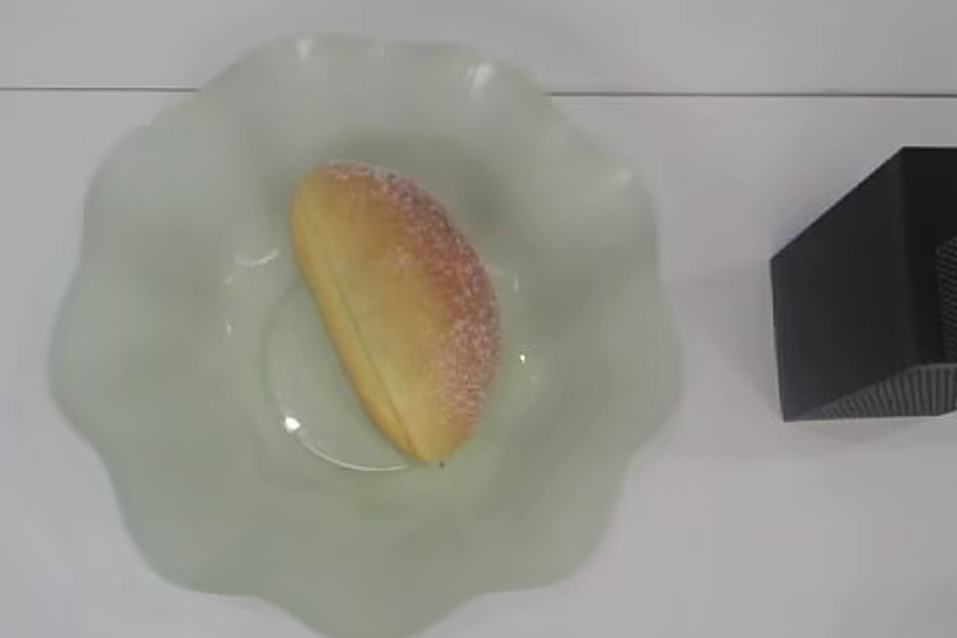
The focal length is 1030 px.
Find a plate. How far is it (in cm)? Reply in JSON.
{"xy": [195, 369], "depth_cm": 39.3}
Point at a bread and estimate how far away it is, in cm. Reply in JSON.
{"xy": [398, 283], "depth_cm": 35.6}
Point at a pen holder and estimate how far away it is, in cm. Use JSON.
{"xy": [951, 285], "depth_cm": 42.5}
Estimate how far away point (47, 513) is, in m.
0.395
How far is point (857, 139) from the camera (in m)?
0.455
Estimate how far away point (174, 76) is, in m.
0.425
